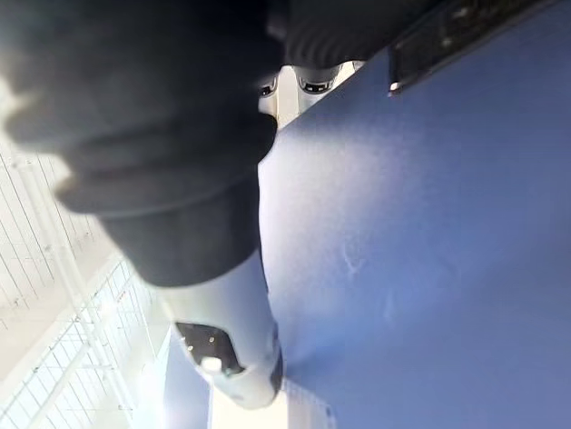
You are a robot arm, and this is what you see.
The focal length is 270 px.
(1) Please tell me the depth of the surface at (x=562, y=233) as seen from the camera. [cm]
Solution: approximately 6.4 cm
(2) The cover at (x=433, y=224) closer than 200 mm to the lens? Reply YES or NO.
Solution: YES
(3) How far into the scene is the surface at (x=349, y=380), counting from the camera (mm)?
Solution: approximately 96 mm
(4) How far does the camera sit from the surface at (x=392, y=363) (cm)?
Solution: approximately 8.8 cm
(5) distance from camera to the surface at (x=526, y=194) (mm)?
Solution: approximately 70 mm
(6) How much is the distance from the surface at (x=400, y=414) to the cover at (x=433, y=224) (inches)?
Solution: approximately 2.4 in
